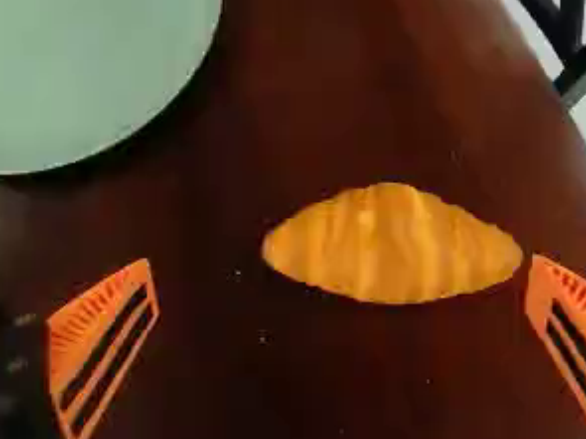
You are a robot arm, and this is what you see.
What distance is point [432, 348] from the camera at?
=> 10.7 inches
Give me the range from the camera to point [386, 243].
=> 9.6 inches
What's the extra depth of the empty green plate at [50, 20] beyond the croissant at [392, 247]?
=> 4.2 inches
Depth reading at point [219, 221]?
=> 12.2 inches
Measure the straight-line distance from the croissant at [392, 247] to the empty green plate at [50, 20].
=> 11.7 inches
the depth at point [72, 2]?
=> 13.9 inches
